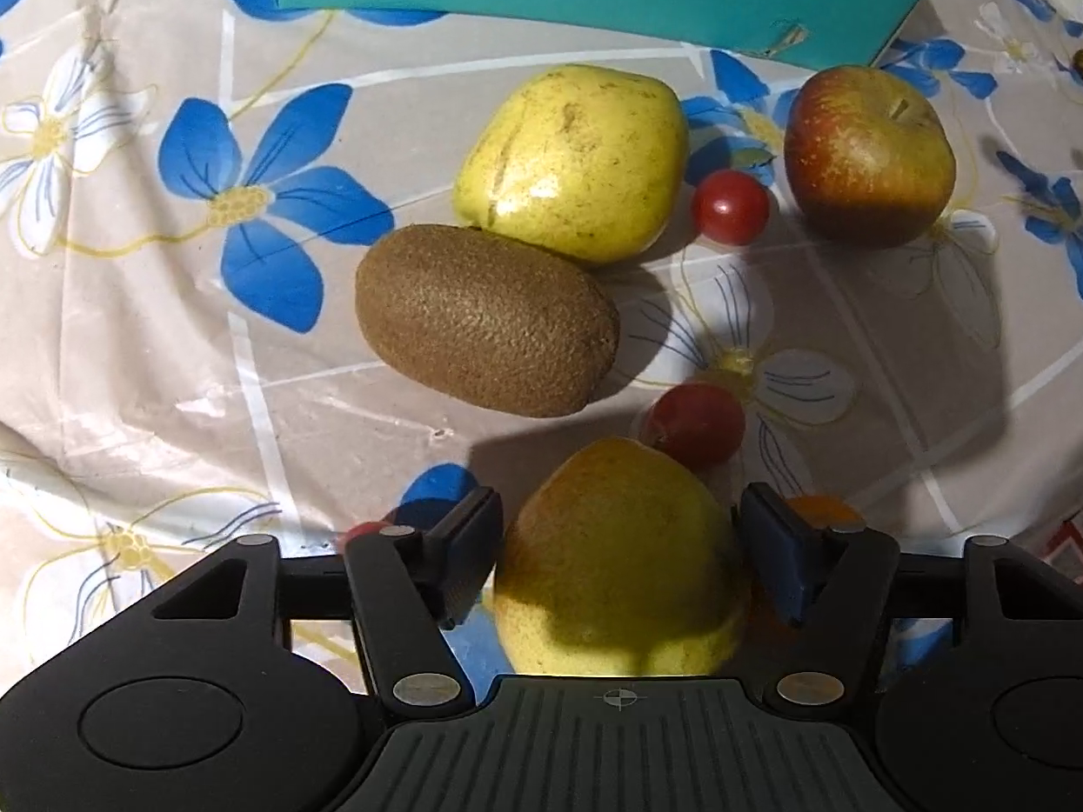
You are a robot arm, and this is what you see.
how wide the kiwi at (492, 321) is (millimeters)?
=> 42 millimeters
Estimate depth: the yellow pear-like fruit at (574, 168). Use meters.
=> 0.166 meters
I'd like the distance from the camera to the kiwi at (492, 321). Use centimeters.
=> 15.2 centimeters
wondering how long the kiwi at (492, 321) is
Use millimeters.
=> 69 millimeters
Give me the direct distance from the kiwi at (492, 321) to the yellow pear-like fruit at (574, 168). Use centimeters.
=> 4.6 centimeters
